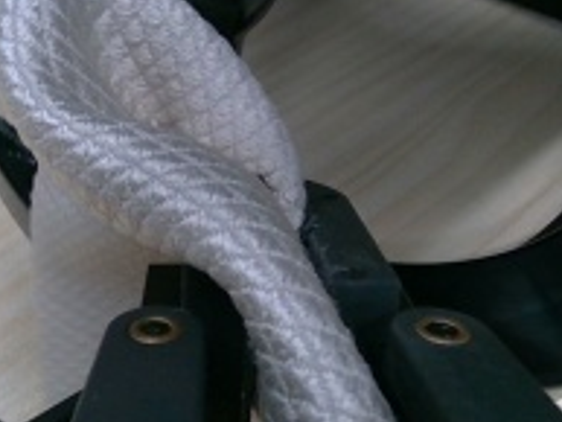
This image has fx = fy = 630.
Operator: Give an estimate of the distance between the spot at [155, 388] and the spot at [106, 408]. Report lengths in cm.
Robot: 0.6 centimeters
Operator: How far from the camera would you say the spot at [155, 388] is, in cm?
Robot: 6.4 centimeters
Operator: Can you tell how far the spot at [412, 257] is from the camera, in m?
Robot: 0.194 meters
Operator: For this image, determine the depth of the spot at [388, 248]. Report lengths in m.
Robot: 0.194 meters
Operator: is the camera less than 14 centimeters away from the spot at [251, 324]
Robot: Yes
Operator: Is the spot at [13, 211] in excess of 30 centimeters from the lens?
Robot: No
